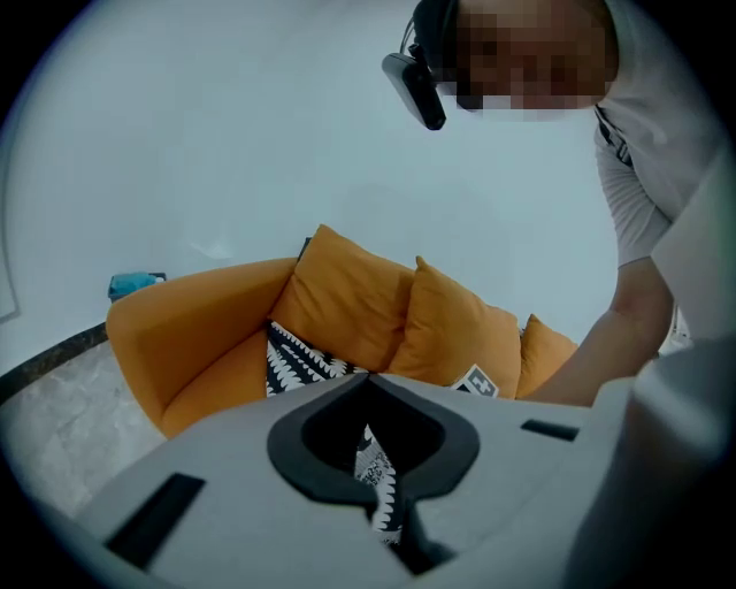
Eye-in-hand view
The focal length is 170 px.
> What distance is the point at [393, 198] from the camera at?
66.1 centimeters
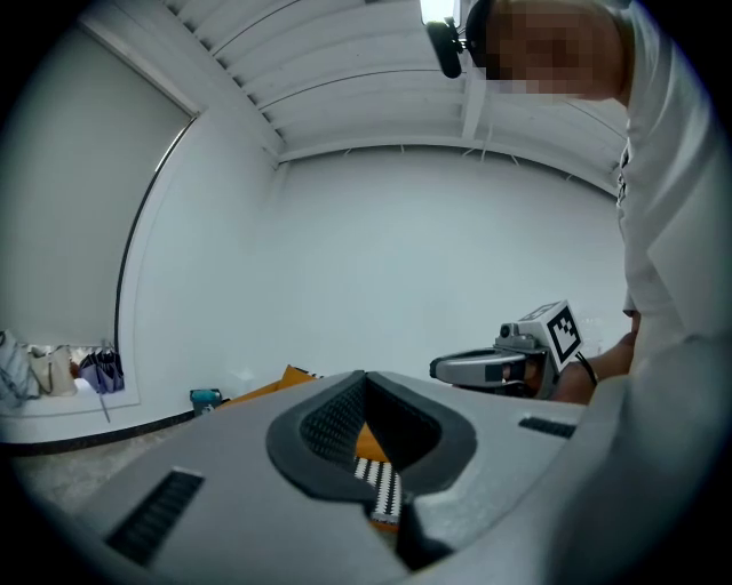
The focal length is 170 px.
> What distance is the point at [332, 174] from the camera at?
160.1 centimeters
